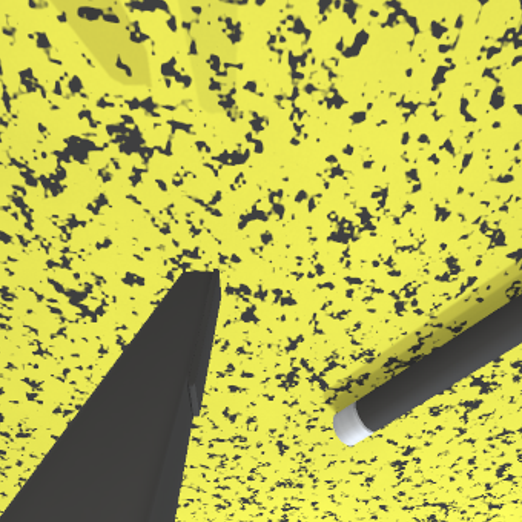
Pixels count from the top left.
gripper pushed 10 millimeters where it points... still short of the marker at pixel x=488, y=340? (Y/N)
Y
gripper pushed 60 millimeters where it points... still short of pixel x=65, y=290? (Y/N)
N
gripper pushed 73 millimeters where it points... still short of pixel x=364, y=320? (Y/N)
N
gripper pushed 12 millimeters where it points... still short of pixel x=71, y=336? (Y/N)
Y
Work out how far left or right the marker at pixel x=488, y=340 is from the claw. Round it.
Around 3 centimeters right.
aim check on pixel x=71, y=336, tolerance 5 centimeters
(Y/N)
N
